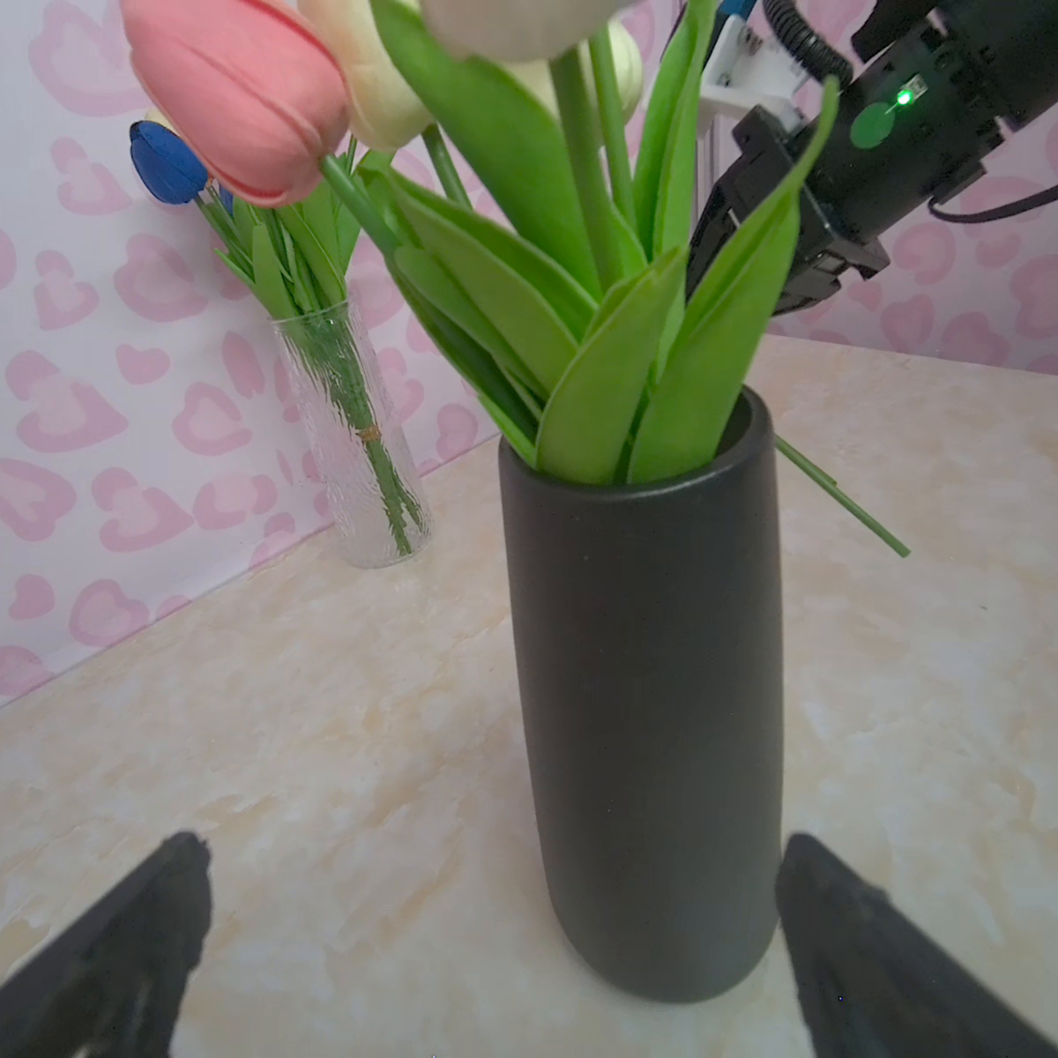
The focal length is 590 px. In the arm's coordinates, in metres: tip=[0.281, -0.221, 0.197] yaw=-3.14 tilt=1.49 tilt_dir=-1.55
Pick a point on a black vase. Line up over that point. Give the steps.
Black vase: pixel (640, 567)
Where the gripper would land: below the image
Error right in the image ≈ 0.039 m
Error up in the image ≈ 0.056 m
Image right, in the arm's axes = (cos(yaw), sin(yaw)) = (cos(-3.14), sin(-3.14)) = (-1.000, -0.002)
Image up, in the arm's axes = (-sin(yaw), cos(yaw)) = (0.002, -1.000)
Move = error right × image right + error up × image up = 0.039 × (-1.000, -0.002) + 0.056 × (0.002, -1.000) = (-0.039, -0.056) m
Target = tip + move = (0.281, -0.221) + (-0.039, -0.056) = (0.242, -0.277) m
Distance to move = √((-0.039)² + (-0.056)²) = 0.068 m
Lined up before the move (within 0.02 m)? 0.068 ≥ 0.02, so no
